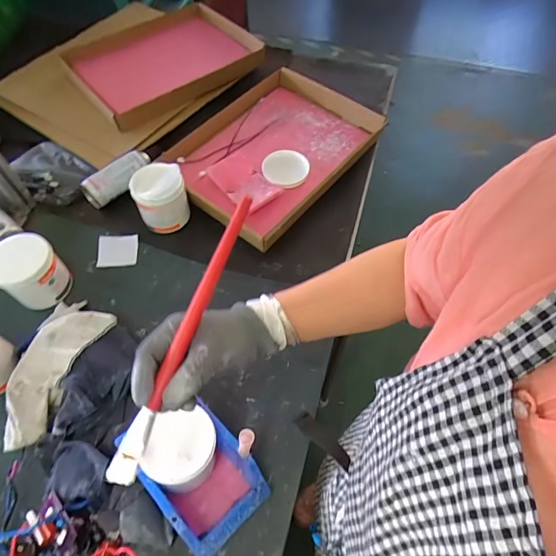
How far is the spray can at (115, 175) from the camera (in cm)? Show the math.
Edge pixels: (86, 199), (149, 156)
Physical span across the line of sight: about 15.5 cm
Apparent span = sqrt((149 - 86)^2 + (199 - 156)^2) = 76 px
Focal length: about 400 px
Depth = focal length * physical span / apparent span = 400 * 15.5 / 76 = 81.6 cm
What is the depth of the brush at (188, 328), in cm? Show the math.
Edge pixels: (251, 199), (111, 484)
Physical span across the line of sight: about 29.1 cm
Apparent span = sqrt((251 - 111)^2 + (484 - 199)^2) = 318 px
Depth = focal length * physical span / apparent span = 400 * 29.1 / 318 = 36.6 cm
